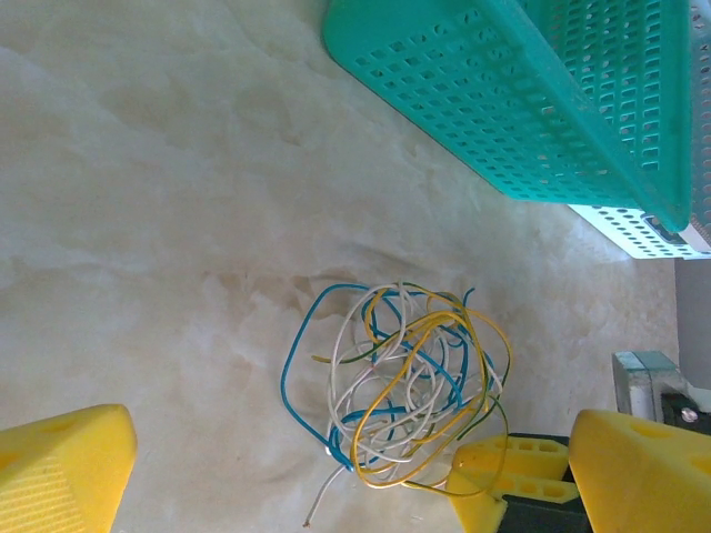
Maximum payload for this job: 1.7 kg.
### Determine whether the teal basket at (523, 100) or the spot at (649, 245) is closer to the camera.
Of the teal basket at (523, 100) and the spot at (649, 245), nearest the camera position is the teal basket at (523, 100).

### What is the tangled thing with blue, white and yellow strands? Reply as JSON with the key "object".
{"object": "bundle of wires"}

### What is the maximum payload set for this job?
The maximum payload for this job is 1.7 kg.

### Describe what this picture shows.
A loose tangle of coloured wires lies on a pale marbled surface near plastic baskets, with yellow gripper fingers at the lower edge and a yellow and black object beside the wires.

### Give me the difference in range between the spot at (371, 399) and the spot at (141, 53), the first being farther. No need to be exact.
From the viewpoint, the spot at (371, 399) is farther than the spot at (141, 53) by approximately 0.06 metres.

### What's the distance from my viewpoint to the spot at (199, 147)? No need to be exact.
From where the picture was taken, the spot at (199, 147) is about 0.18 metres away.

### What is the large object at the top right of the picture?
A teal plastic basket

